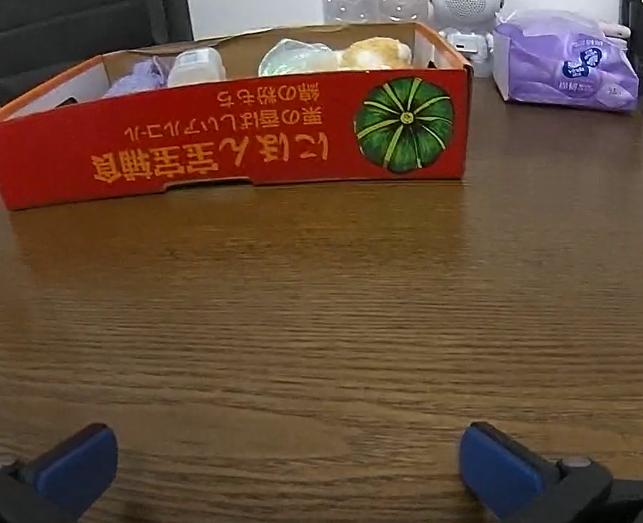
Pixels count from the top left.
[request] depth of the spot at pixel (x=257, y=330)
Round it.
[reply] About 8 in
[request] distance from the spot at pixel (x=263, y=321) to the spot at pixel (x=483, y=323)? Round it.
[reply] About 3 in
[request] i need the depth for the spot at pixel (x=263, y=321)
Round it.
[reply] About 8 in
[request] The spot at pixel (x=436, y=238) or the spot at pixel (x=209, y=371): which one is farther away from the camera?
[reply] The spot at pixel (x=436, y=238)
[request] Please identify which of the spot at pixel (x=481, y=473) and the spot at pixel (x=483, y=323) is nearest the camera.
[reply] The spot at pixel (x=481, y=473)
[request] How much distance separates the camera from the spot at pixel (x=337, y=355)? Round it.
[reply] About 8 in
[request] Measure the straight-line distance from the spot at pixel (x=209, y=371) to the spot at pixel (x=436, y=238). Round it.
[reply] About 5 in
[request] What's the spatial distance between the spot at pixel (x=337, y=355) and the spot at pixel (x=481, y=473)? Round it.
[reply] About 3 in
